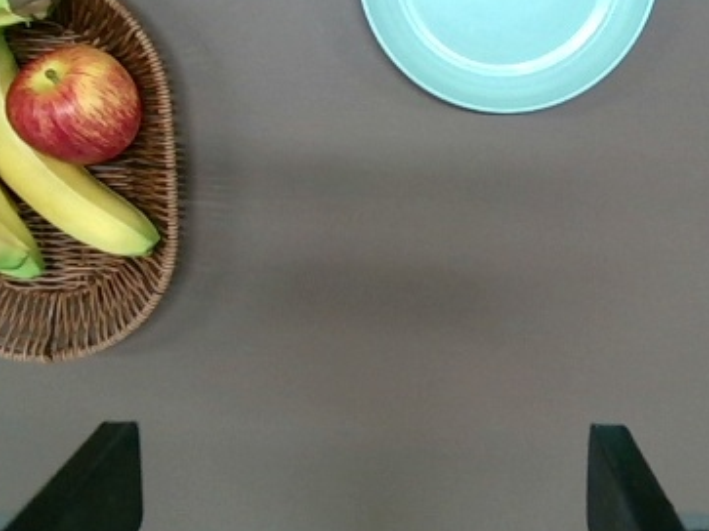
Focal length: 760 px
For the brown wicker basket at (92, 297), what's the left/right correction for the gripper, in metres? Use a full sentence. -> To line the gripper up with the brown wicker basket at (92, 297), it needs to move 0.222 m to the left.
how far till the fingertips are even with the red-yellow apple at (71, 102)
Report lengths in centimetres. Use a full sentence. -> Along where the gripper points, the separation between its tips and the red-yellow apple at (71, 102) is 29.9 cm.
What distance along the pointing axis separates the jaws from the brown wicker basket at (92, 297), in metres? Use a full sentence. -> Depth-wise, along the approach, the brown wicker basket at (92, 297) lies in front of the fingers by 0.373 m.
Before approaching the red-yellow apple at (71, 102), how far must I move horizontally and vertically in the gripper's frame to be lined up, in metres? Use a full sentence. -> The sideways and vertical offset from the gripper's axis to the red-yellow apple at (71, 102) is 0.198 m to the left and 0.068 m up.
